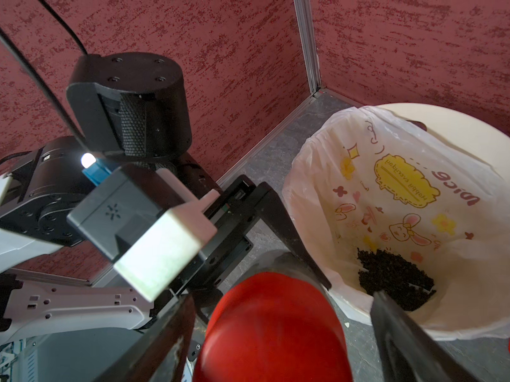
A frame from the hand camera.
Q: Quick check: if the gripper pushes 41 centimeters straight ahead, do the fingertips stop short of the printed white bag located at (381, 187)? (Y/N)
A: N
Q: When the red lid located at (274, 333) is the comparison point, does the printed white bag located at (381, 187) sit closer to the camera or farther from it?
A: farther
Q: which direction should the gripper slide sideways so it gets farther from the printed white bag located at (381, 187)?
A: left
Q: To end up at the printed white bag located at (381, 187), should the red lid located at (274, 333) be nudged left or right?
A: right
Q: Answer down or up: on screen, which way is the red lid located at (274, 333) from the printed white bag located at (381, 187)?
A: down
